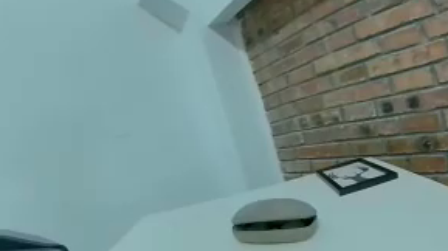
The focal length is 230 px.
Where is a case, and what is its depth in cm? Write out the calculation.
Position in the image: (273, 219)
Edge pixels: (231, 221), (317, 221)
Size in pixels = 317 - 231 = 86 px
Real size ≈ 15.7 cm
Distance = focal length × real size / size in pixels = 230 × 15.7 / 86 = 42.0 cm
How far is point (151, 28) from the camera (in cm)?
93.5
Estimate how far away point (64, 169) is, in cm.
76.4
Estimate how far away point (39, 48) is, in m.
0.734
